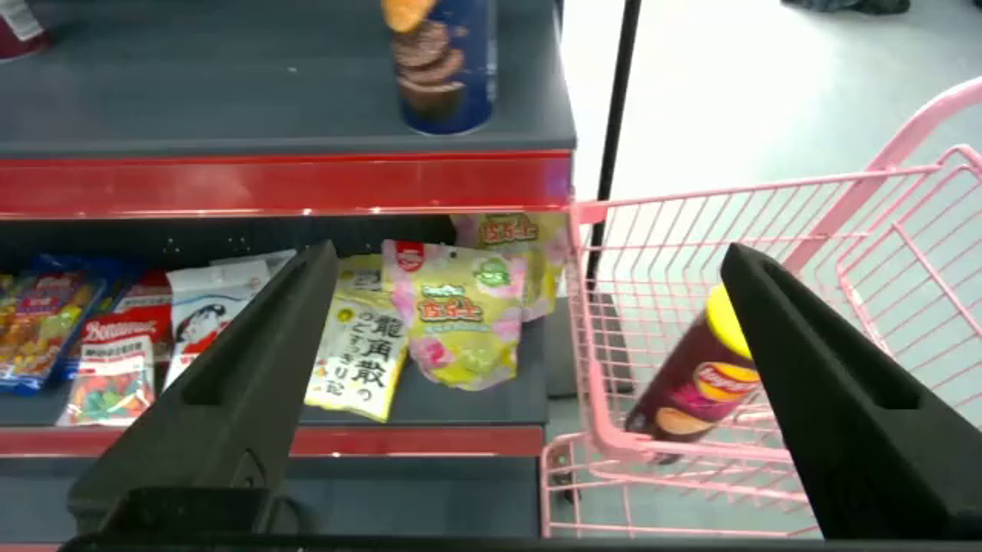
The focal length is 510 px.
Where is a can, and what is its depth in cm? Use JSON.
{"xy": [445, 43], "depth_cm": 29.1}
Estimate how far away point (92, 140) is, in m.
0.36
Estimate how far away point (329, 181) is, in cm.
34.2
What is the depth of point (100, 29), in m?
0.51
